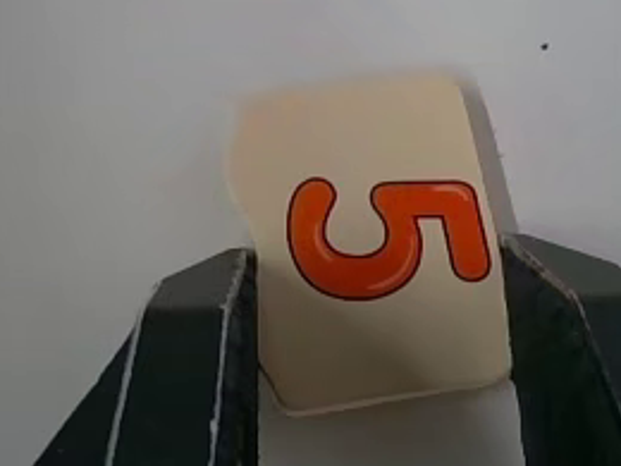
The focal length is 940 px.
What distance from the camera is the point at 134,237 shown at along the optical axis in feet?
0.35

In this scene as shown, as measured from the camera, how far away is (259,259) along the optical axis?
103mm

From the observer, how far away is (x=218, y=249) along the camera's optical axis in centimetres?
10.6

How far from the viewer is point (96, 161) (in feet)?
0.36

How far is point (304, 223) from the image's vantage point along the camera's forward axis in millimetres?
104

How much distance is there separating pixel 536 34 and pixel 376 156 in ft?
0.09

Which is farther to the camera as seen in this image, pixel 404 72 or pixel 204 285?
pixel 404 72

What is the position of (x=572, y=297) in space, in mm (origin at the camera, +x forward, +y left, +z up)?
(80, -22, -5)

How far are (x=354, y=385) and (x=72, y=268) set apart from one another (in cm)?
3.4

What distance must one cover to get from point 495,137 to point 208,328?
47mm

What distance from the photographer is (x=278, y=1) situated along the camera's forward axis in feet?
0.38

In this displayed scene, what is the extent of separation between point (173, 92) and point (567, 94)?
0.05 metres

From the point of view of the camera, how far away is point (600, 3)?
0.12 metres

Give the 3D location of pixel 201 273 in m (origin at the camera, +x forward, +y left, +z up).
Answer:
(0.095, 0.011, -0.004)

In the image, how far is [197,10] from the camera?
4.56 inches

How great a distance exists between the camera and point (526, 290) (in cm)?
9.4

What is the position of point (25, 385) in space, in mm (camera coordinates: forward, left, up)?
(102, 31, -17)

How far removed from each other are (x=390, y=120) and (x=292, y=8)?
20 mm
